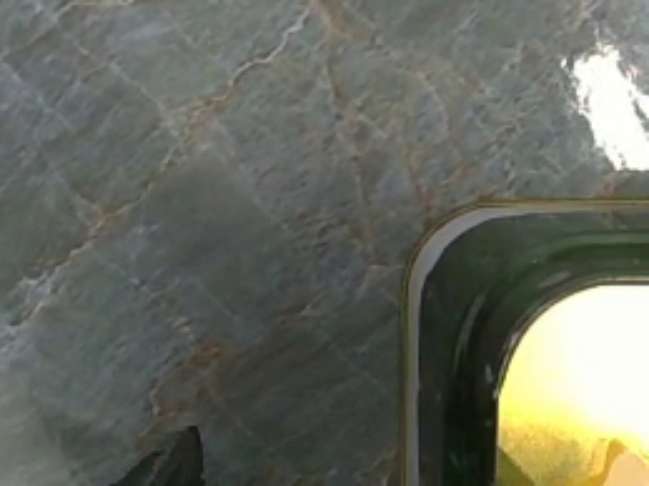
Input: The spot at <527, 118> is how far from the camera? Answer in a sentence.
Output: The z-distance from the camera to the spot at <527, 118> is 15.1 cm.
Input: distance camera the spot at <274, 108>
Answer in a sentence.
Output: From the lens, the spot at <274, 108> is about 14.9 cm away.
Input: i need the depth for the spot at <56, 296>
Answer in a sentence.
Output: Along the camera's viewing axis, the spot at <56, 296> is 15.1 cm out.
Input: How far is it from the spot at <527, 118> over to the spot at <424, 389>? Answer in a sentence.
Output: The spot at <527, 118> and the spot at <424, 389> sit about 4.5 cm from each other.
Input: Work out how far the spot at <264, 204> is from the camera's viewpoint. Answer in a sentence.
Output: Relative to the camera, the spot at <264, 204> sits at a depth of 15.1 cm.
Input: Find the real distance, not the image one, between the spot at <56, 296> and the spot at <274, 108>. Answer in a sentence.
Output: The estimated distance from the spot at <274, 108> to the spot at <56, 296> is 4.4 cm.
Input: Depth reading at the spot at <319, 336>? Answer in a sentence.
Output: Along the camera's viewing axis, the spot at <319, 336> is 15.4 cm out.
Input: Depth of the spot at <204, 344> from the viewer? Answer in a sentence.
Output: Seen from the camera, the spot at <204, 344> lies at a depth of 15.3 cm.
